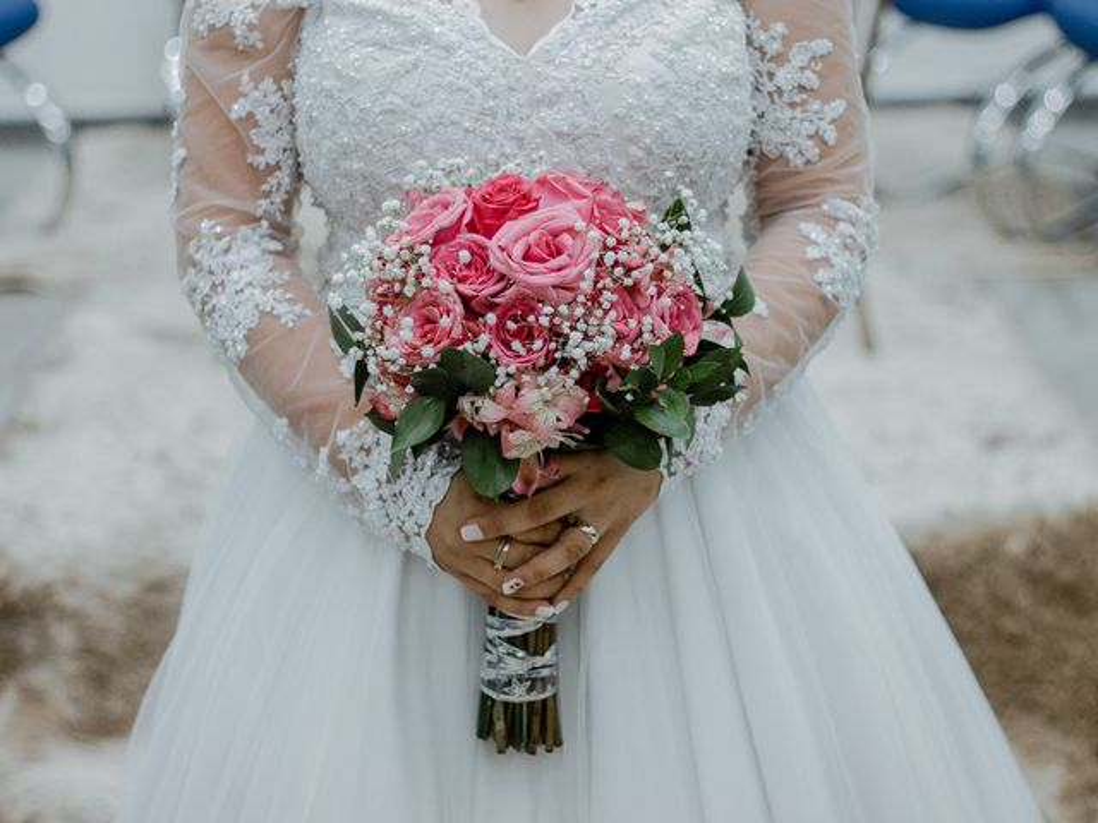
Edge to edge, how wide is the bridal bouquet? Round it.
25 centimeters
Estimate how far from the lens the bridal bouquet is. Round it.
123 centimeters
